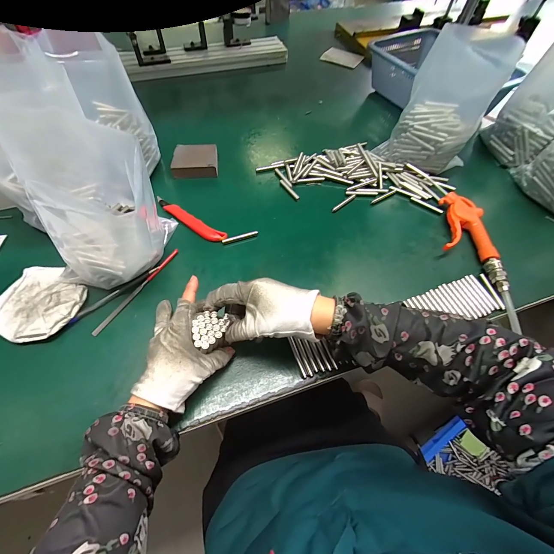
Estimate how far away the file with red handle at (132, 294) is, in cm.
39.7
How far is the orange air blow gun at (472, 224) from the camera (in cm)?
44.5
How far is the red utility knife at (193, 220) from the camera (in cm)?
46.7
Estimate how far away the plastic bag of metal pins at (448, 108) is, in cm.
50.1
